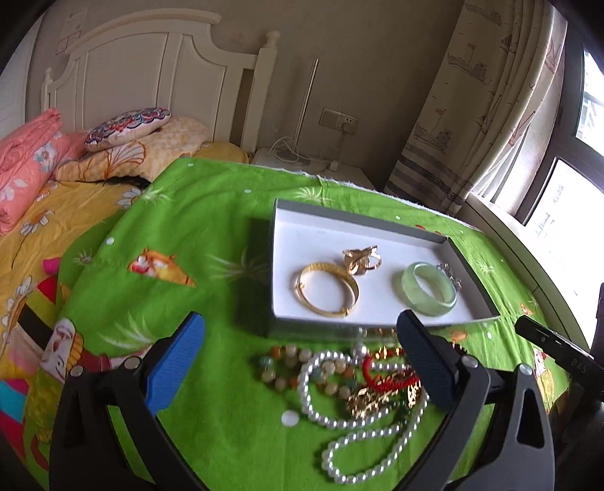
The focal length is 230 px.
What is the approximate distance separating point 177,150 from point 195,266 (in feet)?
2.171

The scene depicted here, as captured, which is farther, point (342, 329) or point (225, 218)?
point (225, 218)

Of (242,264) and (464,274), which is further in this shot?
(464,274)

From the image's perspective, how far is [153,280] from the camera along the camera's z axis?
176 mm

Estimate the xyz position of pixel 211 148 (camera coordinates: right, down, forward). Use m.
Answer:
(-0.364, -0.411, 0.839)

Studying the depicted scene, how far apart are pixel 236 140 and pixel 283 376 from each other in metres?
1.035

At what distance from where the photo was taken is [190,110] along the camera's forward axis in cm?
82.2

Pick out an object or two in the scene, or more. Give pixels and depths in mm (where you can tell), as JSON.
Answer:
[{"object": "shallow white tray", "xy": [302, 226], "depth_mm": 294}, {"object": "gold bangle", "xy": [327, 289]}, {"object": "pearl necklace", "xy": [356, 436]}, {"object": "nightstand", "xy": [313, 166], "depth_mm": 926}, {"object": "silver ring", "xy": [450, 275]}, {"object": "green cartoon cloth", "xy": [211, 234], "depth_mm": 245}]

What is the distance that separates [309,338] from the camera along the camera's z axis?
170 millimetres

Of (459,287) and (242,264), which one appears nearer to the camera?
(242,264)

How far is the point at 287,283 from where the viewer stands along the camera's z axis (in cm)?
21.6

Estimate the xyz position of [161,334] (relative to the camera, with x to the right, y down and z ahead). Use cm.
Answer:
(-10.5, 6.5, 14.5)

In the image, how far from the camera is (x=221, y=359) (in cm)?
14.7

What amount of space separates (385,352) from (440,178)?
32.64 inches

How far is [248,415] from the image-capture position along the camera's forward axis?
0.121 m

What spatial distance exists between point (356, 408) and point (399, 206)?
0.413m

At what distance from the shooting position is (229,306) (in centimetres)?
18.2

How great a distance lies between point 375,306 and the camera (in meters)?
0.221
